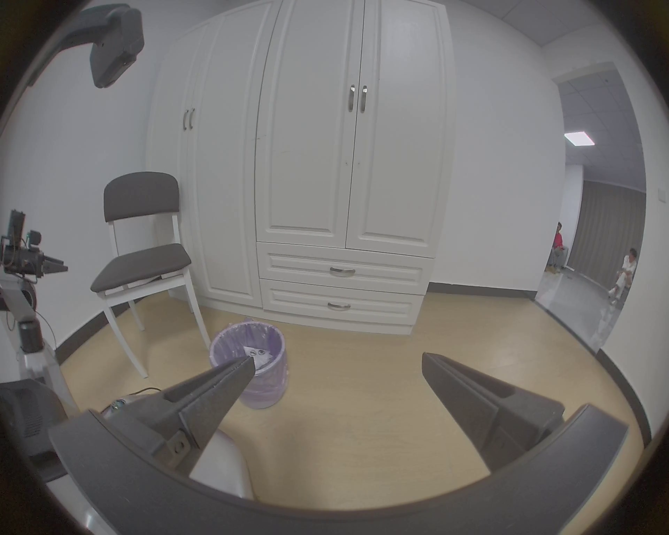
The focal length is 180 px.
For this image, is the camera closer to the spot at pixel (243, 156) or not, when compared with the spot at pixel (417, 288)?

yes

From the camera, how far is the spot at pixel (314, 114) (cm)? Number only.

55.6

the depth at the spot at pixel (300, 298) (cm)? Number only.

86.0

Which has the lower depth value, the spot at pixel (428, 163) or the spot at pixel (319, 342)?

spot at pixel (428, 163)

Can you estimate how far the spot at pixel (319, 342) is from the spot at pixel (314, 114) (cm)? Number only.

97.8

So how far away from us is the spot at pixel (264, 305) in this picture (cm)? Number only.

90.1

